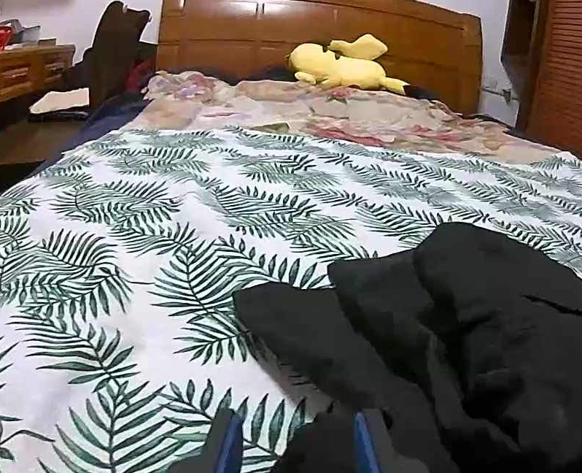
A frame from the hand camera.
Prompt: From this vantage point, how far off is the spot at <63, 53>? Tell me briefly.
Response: Looks like 5.5 feet.

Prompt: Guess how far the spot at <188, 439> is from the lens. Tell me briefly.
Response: Around 0.7 feet.

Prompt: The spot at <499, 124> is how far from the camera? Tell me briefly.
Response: Its depth is about 5.4 feet.

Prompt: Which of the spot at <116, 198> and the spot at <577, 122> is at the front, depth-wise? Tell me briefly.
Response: That would be the spot at <116, 198>.

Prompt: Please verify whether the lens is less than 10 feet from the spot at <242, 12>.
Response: yes

